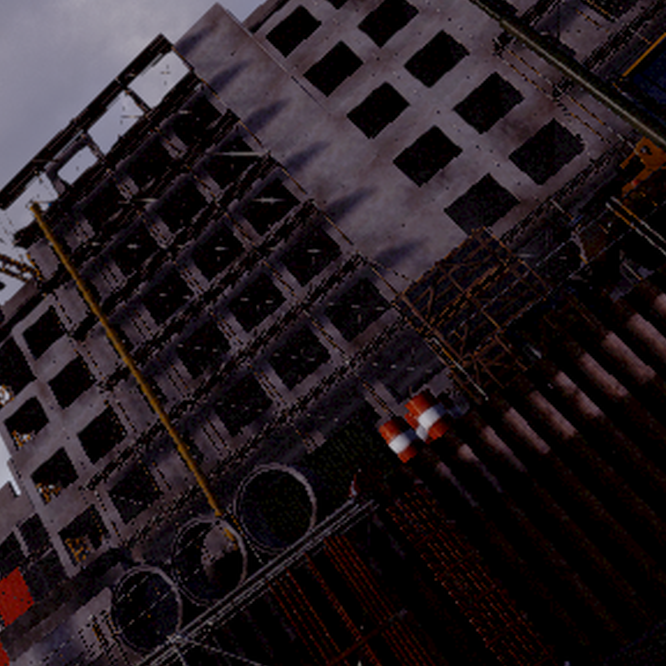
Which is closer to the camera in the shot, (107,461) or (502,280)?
(502,280)

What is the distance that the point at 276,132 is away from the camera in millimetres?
43044

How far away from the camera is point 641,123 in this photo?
1479cm

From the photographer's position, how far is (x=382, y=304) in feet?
154

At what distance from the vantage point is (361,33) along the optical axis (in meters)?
42.8

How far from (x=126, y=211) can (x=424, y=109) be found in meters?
18.1

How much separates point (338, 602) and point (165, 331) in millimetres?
37718

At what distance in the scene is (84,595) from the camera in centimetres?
1929

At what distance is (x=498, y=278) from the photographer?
49.5 ft

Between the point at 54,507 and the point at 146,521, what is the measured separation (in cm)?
626

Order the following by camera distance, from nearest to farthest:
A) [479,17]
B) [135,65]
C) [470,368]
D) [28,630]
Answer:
[470,368] < [28,630] < [479,17] < [135,65]

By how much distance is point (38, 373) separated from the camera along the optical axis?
145 ft

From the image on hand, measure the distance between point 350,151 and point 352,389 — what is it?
1314 centimetres

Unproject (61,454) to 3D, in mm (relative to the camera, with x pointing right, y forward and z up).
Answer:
(-17033, 44704, -7729)

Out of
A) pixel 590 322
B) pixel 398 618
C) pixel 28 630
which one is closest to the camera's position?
pixel 398 618

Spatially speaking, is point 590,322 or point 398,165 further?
point 398,165

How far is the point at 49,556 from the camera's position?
227ft

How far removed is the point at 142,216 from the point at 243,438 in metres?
14.2

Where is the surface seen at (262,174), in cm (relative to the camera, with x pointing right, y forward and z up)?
(-417, 4248, 916)

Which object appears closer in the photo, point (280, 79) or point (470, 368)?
point (470, 368)

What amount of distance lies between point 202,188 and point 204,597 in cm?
3224

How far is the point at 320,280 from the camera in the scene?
40.6 meters

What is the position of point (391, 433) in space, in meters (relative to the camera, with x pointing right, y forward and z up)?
(1.01, 15.03, -1.91)
